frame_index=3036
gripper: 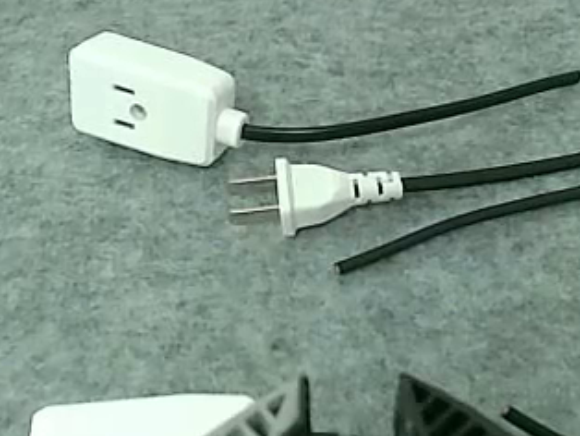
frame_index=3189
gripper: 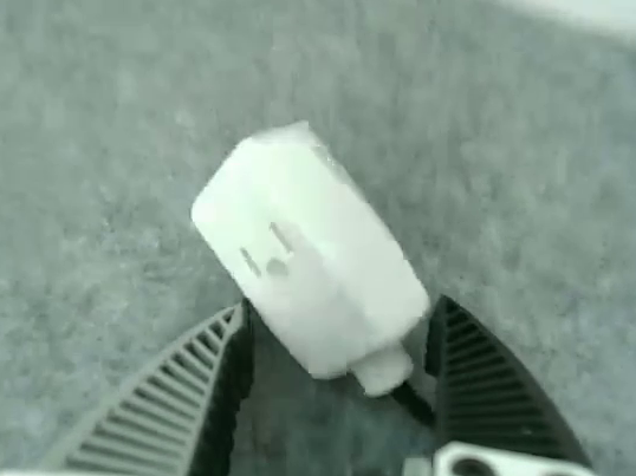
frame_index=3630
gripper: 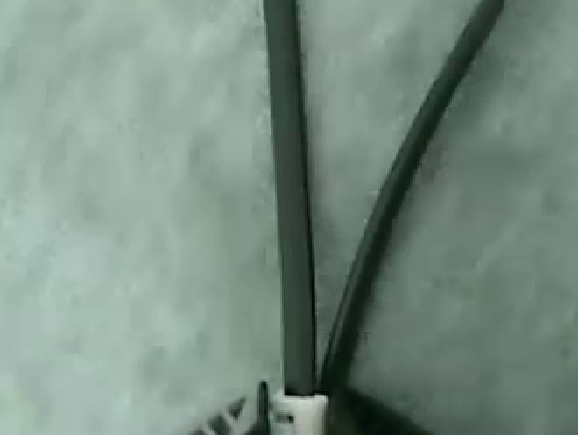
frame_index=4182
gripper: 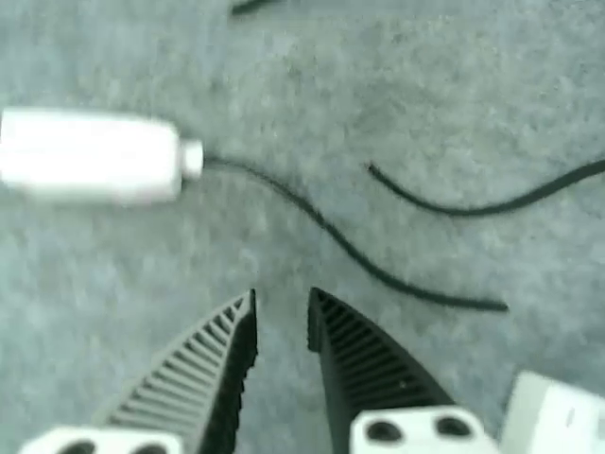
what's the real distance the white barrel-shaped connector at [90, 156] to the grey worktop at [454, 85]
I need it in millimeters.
145
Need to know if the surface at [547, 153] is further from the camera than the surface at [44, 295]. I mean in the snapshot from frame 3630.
No.
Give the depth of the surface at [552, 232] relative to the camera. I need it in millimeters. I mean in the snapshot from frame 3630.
110
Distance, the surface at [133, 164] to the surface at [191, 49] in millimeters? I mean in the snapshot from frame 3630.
21
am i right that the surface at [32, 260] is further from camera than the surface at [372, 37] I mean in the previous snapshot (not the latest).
Yes.
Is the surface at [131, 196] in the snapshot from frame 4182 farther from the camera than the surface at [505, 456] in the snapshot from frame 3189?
Yes.
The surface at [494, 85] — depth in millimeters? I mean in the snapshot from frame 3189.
172
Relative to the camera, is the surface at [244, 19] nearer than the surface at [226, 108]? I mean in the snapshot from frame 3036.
No.
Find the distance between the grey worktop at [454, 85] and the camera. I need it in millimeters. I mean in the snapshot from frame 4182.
183
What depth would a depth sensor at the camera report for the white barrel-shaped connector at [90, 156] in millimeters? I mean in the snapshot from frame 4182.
127
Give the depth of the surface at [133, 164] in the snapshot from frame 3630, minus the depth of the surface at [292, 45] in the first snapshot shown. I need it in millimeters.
-186
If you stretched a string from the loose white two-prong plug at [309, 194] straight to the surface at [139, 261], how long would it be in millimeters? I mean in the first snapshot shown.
54
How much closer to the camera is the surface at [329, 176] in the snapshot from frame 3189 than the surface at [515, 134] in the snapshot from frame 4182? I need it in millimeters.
79
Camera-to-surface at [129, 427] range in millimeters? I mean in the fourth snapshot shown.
76
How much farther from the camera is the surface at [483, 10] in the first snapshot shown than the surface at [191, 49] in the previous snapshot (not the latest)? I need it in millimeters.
198
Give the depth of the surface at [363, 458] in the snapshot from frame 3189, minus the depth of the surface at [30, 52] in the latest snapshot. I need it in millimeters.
-39
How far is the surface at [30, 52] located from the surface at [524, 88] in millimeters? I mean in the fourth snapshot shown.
201
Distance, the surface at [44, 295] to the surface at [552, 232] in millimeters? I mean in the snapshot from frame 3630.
88
